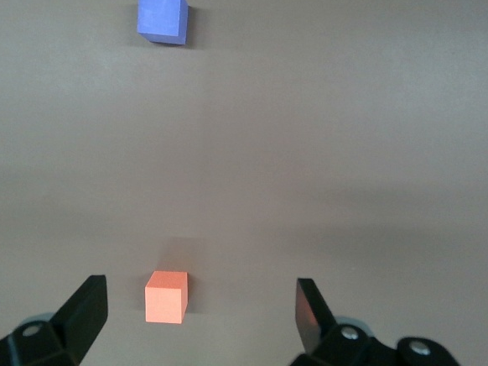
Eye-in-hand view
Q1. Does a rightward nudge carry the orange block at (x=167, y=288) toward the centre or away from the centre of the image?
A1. toward the centre

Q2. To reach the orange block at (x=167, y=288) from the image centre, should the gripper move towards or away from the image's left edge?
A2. towards

